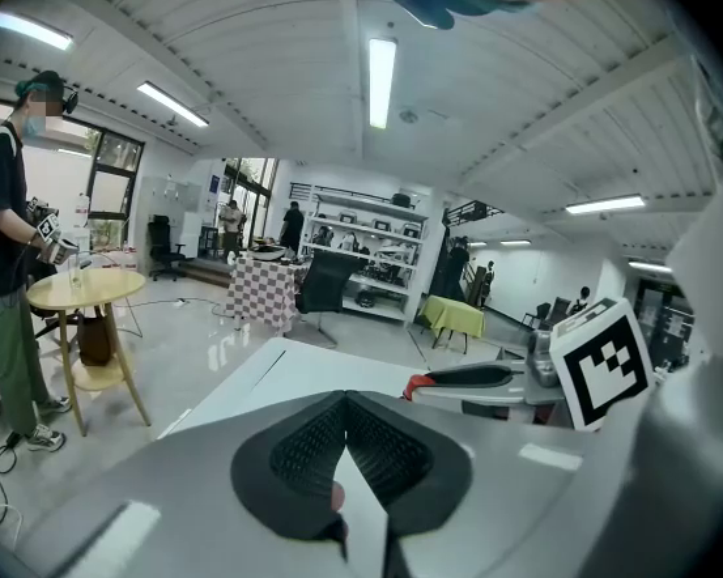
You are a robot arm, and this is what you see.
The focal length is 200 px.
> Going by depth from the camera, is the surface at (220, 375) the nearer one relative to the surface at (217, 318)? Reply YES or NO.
YES
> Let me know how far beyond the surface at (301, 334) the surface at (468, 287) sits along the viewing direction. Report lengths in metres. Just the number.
3.23
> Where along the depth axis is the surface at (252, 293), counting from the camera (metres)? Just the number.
1.75
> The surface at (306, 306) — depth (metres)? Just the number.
1.72
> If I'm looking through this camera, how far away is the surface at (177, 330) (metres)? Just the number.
1.51
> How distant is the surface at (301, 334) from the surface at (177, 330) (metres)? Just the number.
1.35
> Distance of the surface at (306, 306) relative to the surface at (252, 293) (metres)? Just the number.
0.57
